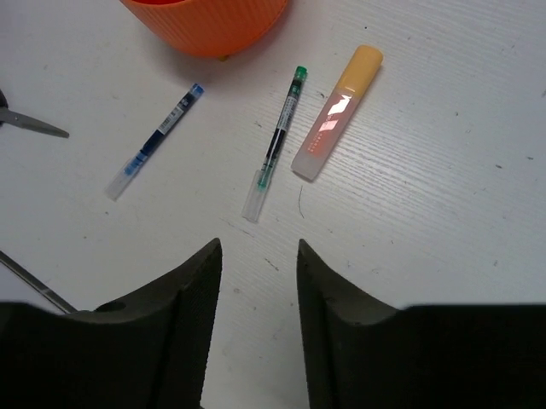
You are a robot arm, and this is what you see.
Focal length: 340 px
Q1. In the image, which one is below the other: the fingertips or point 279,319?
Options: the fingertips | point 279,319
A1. point 279,319

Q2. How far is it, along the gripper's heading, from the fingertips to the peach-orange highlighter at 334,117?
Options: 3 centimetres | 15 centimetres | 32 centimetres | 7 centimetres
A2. 15 centimetres

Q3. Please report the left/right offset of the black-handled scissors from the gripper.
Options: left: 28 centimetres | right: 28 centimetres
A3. left: 28 centimetres

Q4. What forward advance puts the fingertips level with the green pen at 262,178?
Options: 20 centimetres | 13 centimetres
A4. 13 centimetres

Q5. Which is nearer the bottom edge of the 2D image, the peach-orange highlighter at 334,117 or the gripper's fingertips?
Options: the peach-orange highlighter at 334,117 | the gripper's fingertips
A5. the gripper's fingertips

